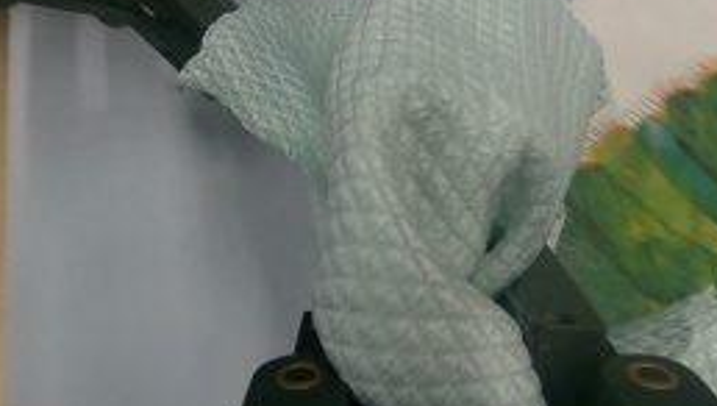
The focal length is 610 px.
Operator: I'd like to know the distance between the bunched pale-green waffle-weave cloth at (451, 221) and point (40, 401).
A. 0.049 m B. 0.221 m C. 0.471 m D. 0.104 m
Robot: D.
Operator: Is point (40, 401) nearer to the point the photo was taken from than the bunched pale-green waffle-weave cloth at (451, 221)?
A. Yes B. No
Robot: B.
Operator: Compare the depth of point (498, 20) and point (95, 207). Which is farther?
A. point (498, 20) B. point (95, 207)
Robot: B.
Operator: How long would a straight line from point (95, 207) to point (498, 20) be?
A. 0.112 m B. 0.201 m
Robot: A.
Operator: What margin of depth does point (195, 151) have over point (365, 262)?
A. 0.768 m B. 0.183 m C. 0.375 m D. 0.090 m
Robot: D.
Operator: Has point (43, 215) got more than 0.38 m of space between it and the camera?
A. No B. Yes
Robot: A.
